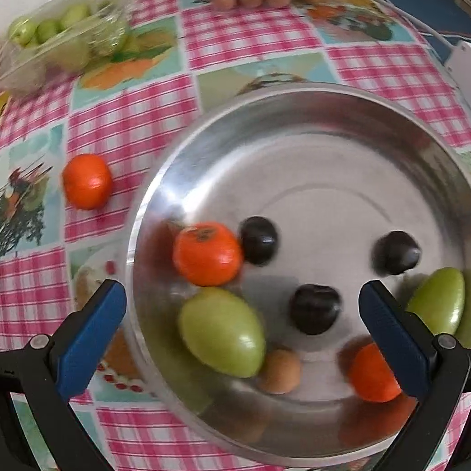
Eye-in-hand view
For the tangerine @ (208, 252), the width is 3.7 centimeters.
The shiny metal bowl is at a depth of 18.0 centimeters.
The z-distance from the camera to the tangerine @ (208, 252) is 13.9 centimeters.
